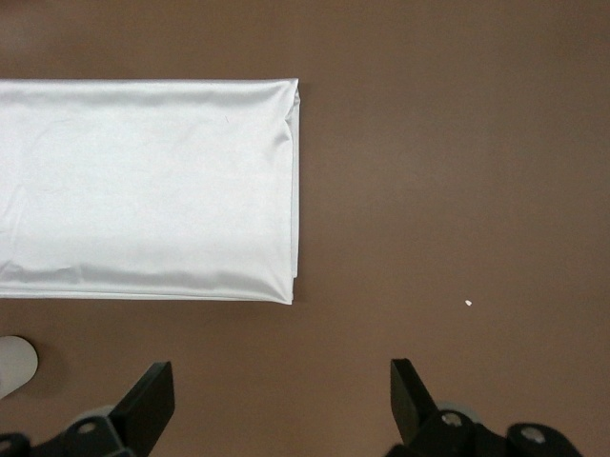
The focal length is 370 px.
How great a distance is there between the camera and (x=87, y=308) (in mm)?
612

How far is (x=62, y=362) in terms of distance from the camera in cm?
62.2

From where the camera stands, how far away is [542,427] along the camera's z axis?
3.81 inches

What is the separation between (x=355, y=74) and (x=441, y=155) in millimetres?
181

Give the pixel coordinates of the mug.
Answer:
(15, 364)

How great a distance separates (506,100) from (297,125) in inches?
12.58

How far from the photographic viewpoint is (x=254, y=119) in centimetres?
57.0

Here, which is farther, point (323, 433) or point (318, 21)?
point (323, 433)

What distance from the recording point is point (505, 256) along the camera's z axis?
22.58 inches

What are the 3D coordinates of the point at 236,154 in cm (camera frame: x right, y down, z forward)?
(-11.0, -11.8, 57.7)

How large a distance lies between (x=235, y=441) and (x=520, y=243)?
1.863 feet

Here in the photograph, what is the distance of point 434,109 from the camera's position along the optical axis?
0.562 m

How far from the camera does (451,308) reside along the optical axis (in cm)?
58.4

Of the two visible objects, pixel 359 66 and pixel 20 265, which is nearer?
pixel 359 66

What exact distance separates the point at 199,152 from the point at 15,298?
1.319 ft

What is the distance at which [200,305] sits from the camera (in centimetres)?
60.3

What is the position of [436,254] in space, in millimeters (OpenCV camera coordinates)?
(202, 39, 579)
